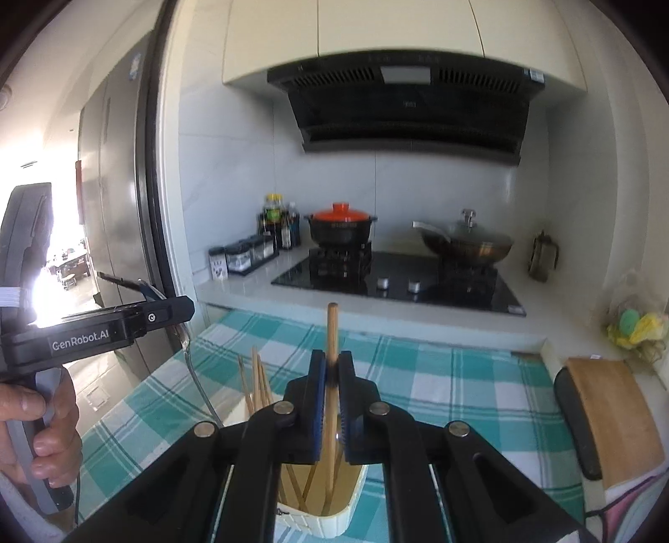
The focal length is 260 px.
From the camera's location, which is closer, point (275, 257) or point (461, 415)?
point (461, 415)

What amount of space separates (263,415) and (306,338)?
0.537 m

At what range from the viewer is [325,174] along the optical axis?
105.6cm

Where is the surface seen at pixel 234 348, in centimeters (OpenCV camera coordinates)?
(-22.7, 14.1, 57.2)

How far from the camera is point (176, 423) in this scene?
352mm

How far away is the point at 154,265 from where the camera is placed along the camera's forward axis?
69.2 centimetres

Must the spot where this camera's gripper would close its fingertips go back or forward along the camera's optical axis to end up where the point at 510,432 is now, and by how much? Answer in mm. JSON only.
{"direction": "forward", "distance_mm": 179}

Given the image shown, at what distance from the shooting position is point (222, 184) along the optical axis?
2.673ft

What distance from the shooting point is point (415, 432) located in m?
0.063

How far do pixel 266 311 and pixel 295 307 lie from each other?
9.8 cm

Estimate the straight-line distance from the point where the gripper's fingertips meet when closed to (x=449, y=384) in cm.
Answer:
41.7

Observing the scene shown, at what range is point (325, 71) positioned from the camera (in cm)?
57.6

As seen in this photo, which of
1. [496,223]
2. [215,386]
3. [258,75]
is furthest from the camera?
[496,223]

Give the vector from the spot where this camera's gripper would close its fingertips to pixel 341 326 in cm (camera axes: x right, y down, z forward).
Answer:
(2.9, 5.4, 49.4)

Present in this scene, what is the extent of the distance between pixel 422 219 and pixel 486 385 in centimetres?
75.6

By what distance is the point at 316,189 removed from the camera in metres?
1.093

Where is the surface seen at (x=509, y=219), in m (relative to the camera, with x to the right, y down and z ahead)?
(0.746, -0.291, 0.850)

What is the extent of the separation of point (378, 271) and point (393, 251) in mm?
307

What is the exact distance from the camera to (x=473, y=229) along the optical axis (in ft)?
2.212

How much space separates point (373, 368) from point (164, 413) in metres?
0.426

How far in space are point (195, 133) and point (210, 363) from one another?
0.694 m

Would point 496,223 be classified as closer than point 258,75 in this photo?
No

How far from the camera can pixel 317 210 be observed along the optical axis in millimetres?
1130

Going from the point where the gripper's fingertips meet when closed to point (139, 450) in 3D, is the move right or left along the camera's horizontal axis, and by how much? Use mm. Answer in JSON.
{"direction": "left", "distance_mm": 325}

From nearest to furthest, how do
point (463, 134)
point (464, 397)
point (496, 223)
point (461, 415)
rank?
point (461, 415) < point (464, 397) < point (463, 134) < point (496, 223)

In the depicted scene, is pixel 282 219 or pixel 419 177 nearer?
pixel 419 177

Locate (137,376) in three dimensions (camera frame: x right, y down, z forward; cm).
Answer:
(-129.9, 59.4, 130.7)
